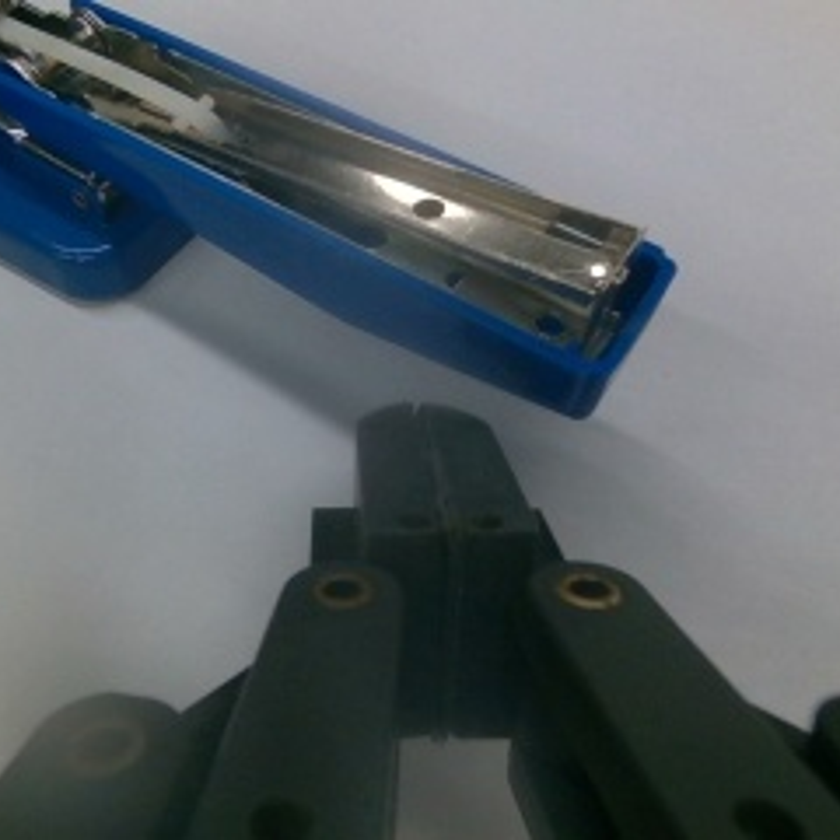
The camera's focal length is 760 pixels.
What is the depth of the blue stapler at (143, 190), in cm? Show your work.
Actual size ≈ 4.6 cm
Endpoints: (99, 298), (202, 49)
Size in pixels = √((202 − 99)² + (298 − 49)²) = 269 px
Distance from the camera = focal length × actual size ÷ size in pixels = 760 × 4.6 ÷ 269 = 13.0 cm
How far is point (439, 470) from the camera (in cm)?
8.4
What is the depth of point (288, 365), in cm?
13.3
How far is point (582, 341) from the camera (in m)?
0.093
